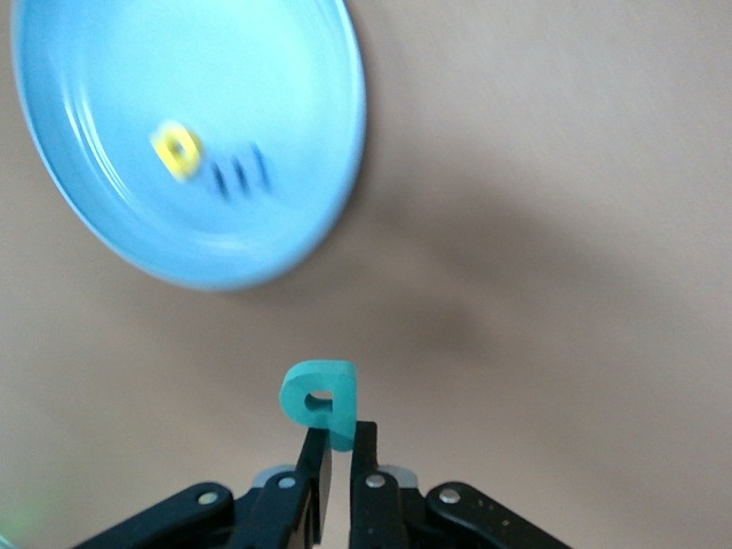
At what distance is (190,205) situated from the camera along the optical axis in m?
0.26

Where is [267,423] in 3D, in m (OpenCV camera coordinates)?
(-0.071, 0.100, 0.306)

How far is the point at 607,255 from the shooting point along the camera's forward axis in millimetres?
217

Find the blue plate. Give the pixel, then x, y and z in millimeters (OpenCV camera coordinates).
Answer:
[308,160], at (-32, -62, 231)

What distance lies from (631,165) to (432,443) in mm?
191

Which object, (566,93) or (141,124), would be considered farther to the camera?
(141,124)

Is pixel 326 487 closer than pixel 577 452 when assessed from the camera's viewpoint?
Yes

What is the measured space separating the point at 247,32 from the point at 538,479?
0.984 ft

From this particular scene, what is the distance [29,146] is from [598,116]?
1.091ft

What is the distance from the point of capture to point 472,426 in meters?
0.27

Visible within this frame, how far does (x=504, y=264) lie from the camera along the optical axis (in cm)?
23.2

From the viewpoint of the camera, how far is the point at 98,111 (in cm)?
25.3

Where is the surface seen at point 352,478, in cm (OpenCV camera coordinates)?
(-0.5, 5.6, 12.4)

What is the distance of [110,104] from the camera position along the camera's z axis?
0.820ft

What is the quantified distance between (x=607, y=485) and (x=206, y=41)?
333 millimetres

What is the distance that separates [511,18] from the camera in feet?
0.64

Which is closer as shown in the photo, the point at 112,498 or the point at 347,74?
the point at 347,74

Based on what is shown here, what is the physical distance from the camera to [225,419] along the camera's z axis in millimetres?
315
